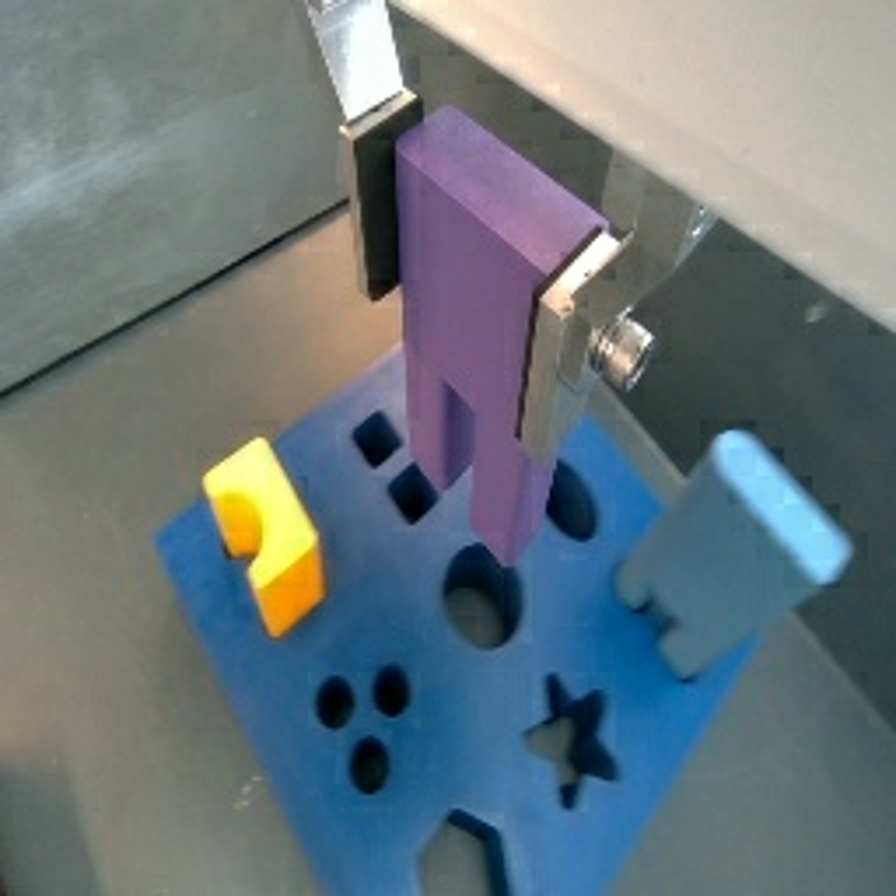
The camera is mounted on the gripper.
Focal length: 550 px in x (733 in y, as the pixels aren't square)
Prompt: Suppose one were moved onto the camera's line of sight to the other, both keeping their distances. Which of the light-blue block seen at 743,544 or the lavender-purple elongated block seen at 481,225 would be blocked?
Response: the light-blue block

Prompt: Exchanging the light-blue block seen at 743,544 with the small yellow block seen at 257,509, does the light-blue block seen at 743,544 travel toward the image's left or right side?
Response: left

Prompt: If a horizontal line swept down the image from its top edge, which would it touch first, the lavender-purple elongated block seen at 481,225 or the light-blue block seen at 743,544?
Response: the lavender-purple elongated block

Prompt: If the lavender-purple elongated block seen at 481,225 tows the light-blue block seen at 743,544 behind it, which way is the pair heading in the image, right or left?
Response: left

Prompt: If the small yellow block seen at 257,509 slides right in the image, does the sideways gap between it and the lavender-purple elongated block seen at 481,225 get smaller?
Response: yes

